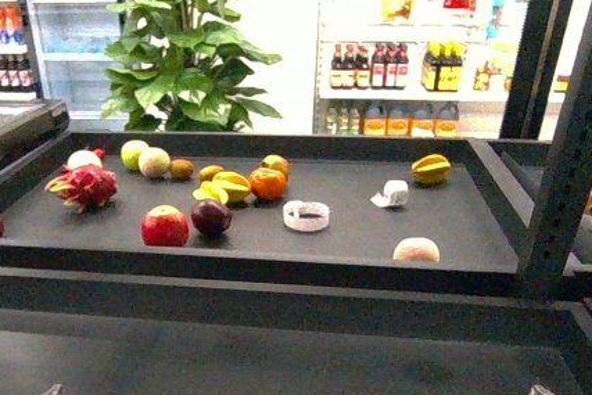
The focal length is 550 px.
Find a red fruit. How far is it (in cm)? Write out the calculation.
Position in the image: (86, 186)
Edges: (56, 194), (115, 182)
Apparent span = √((115 − 56)² + (194 − 182)²) = 60 px
True span ≈ 13.9 cm
Depth = focal length × true span / apparent span = 550 × 13.9 / 60 = 127.4 cm
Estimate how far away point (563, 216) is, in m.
0.762
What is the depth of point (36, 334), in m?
0.850
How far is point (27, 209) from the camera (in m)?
1.275
